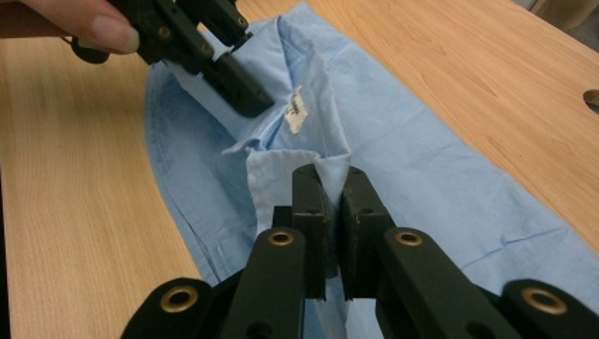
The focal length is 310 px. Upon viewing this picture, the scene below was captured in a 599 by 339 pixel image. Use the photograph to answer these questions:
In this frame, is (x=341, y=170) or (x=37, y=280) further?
(x=37, y=280)

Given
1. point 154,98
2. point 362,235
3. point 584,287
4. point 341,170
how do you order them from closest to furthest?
point 362,235 → point 341,170 → point 584,287 → point 154,98

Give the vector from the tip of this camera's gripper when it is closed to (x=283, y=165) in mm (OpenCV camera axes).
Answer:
(-15, -8, 12)

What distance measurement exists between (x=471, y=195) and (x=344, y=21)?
245 mm

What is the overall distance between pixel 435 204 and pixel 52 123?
0.298 metres

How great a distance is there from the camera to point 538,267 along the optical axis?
7.76 inches

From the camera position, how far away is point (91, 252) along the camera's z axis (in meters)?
0.188

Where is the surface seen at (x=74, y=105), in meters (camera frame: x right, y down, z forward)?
(-0.186, -0.053, 0.252)

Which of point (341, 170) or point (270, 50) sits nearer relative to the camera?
point (341, 170)

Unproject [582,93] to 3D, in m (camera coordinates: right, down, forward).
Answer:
(0.299, -0.079, 0.321)

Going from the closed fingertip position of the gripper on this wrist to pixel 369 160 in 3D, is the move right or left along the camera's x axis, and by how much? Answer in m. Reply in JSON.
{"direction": "right", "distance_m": 0.045}

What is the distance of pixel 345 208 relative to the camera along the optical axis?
0.275 feet

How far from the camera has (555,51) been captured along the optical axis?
1.192ft

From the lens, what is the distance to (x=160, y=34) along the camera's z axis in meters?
0.154

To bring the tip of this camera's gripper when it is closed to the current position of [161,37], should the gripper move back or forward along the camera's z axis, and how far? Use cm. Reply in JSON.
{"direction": "forward", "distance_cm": 4.1}

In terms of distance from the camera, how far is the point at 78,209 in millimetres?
202

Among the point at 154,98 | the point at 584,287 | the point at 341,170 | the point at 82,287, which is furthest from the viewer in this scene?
the point at 154,98

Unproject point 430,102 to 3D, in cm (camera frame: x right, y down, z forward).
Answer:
(12.5, -6.4, 29.2)

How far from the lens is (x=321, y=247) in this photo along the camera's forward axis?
0.076 m

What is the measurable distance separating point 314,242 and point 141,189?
179mm

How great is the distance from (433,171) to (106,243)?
0.230 metres

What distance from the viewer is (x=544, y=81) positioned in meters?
0.328

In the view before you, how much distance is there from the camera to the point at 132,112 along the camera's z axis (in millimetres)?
253

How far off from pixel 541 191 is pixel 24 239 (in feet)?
1.215

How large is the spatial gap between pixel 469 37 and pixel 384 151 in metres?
0.233

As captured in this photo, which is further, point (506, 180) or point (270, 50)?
point (506, 180)

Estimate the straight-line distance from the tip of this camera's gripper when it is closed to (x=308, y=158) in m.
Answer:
0.012
